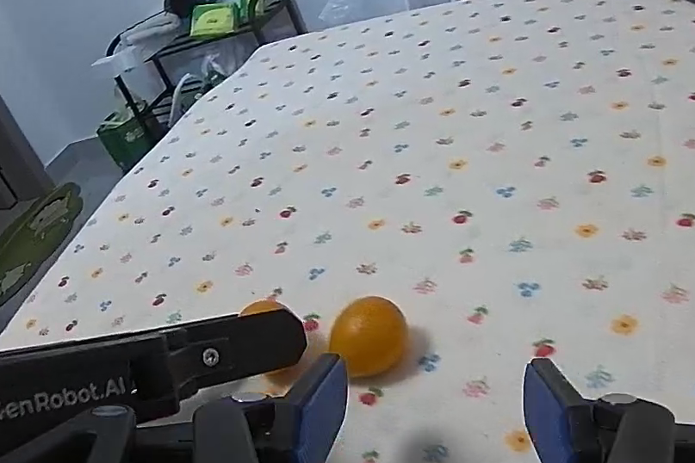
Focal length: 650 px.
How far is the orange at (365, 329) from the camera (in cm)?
20.5
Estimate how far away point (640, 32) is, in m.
0.345
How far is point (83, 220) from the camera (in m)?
2.116
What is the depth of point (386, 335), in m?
0.200
